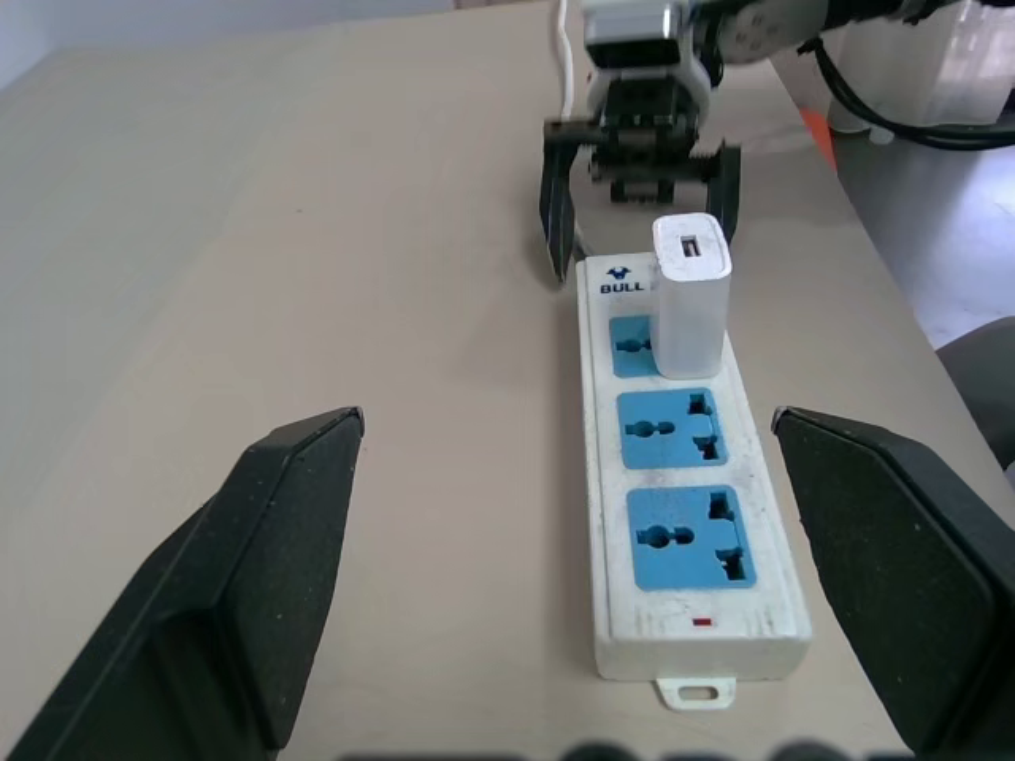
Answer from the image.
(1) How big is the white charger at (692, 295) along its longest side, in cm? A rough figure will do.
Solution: 6 cm.
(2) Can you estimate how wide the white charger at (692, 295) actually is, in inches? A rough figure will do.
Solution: 1 in.
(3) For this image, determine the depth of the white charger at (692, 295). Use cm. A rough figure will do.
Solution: 20 cm.
